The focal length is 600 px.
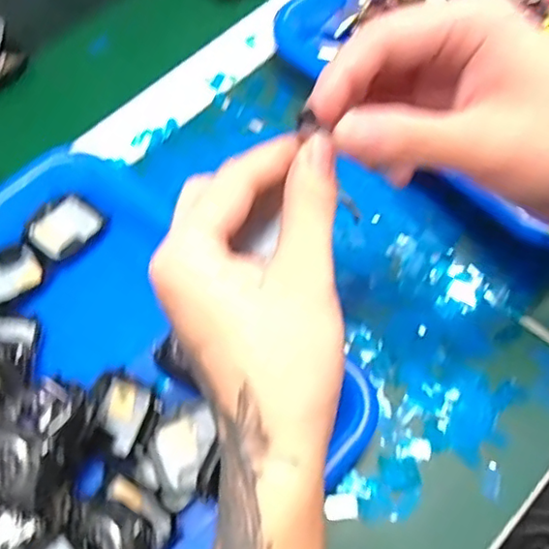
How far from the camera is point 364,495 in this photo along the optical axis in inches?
11.67

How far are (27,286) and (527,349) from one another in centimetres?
28.0

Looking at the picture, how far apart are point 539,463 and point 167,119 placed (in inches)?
12.03

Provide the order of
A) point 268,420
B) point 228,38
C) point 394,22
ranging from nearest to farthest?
point 268,420 < point 394,22 < point 228,38

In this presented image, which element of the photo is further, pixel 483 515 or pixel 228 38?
pixel 228 38

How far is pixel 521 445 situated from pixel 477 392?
0.107 ft

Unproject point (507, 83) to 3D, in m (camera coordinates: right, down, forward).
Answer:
(0.086, -0.070, 0.228)

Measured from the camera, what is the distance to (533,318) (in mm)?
344

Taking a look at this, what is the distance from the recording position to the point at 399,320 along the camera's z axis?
1.111 feet

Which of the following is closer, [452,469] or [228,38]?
[452,469]

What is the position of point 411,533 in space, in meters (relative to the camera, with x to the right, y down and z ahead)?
(0.065, 0.124, 0.289)

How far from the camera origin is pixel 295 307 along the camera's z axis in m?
0.218

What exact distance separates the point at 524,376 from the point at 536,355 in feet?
0.049

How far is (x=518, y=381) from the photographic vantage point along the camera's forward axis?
323mm

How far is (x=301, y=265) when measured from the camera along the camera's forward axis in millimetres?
224

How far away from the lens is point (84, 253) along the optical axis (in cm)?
35.5

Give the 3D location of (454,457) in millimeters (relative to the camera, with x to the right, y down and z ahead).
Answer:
(90, 92, 306)

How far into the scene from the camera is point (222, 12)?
47.0 centimetres

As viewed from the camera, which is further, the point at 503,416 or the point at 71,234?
the point at 71,234

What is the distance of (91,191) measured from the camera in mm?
365

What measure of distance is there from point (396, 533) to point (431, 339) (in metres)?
0.103

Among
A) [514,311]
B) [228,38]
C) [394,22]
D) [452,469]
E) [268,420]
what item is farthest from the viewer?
[228,38]

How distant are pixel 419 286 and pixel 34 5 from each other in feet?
7.945
